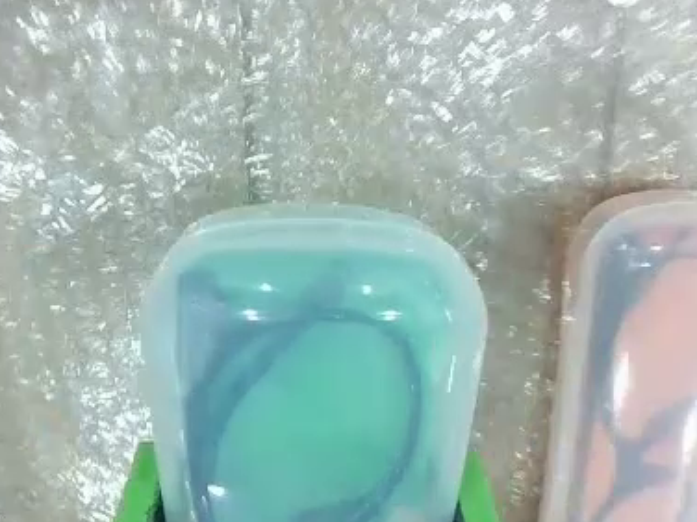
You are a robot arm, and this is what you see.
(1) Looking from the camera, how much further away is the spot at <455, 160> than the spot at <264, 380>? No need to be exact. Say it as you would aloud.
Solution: six centimetres
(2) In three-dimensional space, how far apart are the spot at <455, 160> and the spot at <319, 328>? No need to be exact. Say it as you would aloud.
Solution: eight centimetres
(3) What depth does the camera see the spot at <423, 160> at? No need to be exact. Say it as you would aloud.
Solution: eighteen centimetres
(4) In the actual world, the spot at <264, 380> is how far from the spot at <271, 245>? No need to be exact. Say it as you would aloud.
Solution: two centimetres
